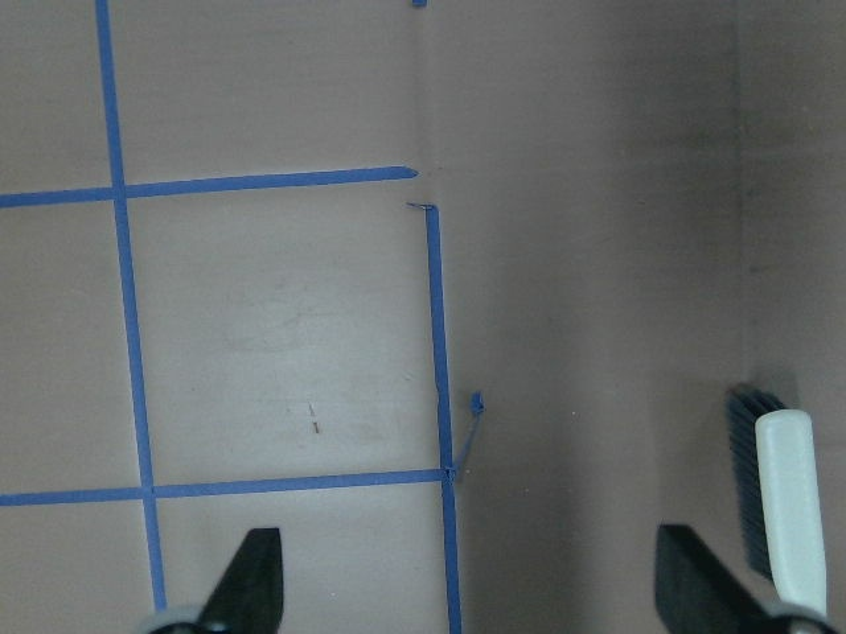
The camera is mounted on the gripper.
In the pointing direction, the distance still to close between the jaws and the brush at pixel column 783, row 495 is 26.2 cm.
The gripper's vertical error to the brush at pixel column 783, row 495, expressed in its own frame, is 9.7 cm down.
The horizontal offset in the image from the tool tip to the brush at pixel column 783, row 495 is 23.6 cm to the right.
